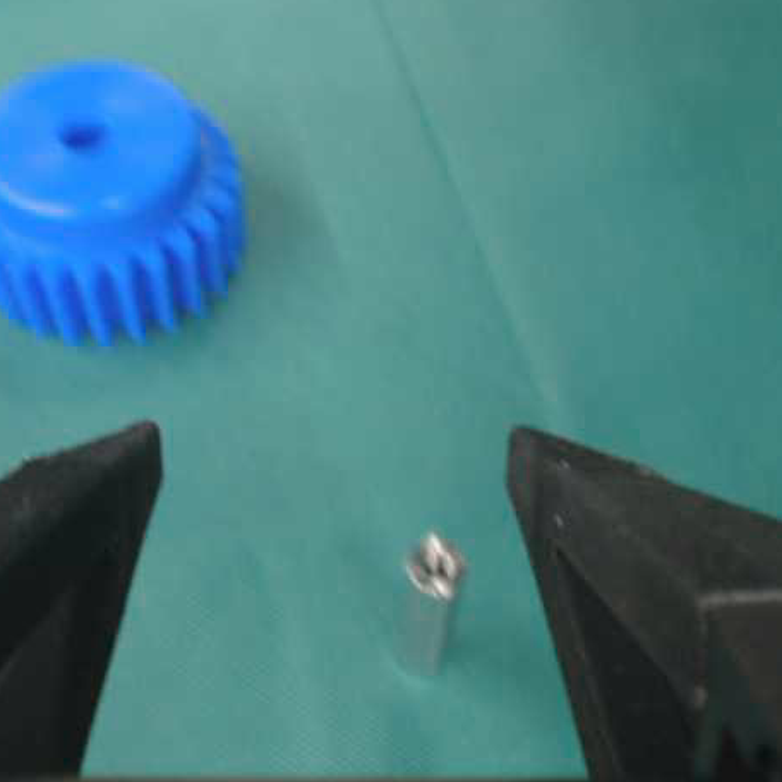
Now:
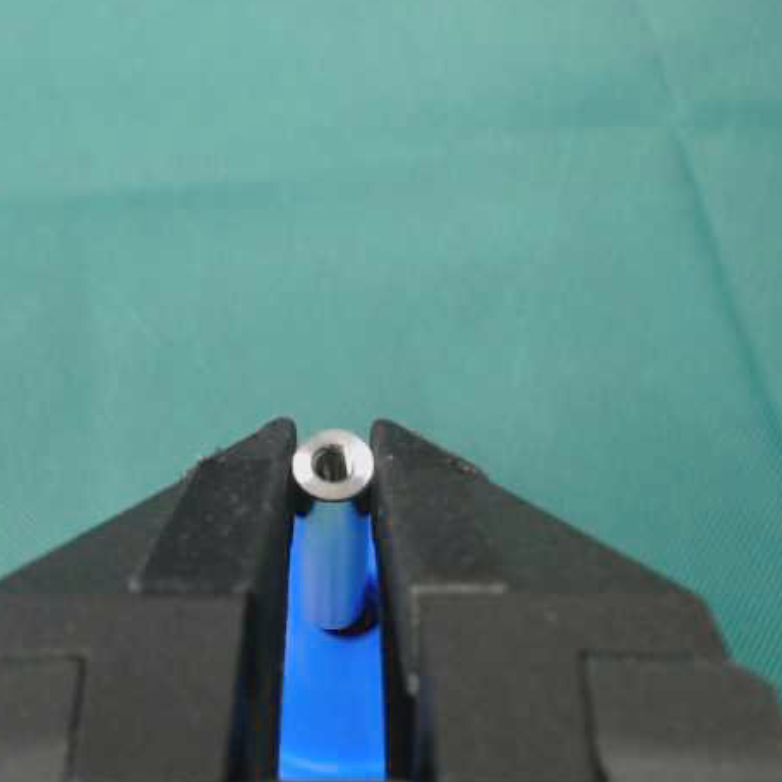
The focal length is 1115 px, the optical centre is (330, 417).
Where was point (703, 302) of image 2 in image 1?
[366, 21]
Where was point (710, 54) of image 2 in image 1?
out of view
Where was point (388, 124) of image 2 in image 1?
out of view
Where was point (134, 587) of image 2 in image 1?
on the gripper
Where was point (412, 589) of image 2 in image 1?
on the gripper
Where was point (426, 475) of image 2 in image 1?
on the gripper
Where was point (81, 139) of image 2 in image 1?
out of view
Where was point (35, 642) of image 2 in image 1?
on the gripper
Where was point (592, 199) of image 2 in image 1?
out of view
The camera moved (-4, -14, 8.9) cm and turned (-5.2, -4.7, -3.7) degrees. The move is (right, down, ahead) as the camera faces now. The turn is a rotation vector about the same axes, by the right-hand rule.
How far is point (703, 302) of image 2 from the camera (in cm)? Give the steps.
In image 1: (366, 21)
Lens distortion: small
Without the rotation = (366, 21) rotated by (5.2, 4.7, 3.7) degrees = (491, -94)
Shift in y = -94 - 302 = -396 px
Pixels from centre = -94 - 417 = -511 px
Depth = (focal length * move down - pixels from centre * move ahead) / shift = (1115 * (-14) - (-511) * 8.9) / (-396) = (-15610 - (-4547.9)) / (-396) = -11062.1 / (-396) = 27.9 cm
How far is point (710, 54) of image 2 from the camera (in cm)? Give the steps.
In image 1: out of view, so can't triangulate
Depth ≈ 31.9 cm
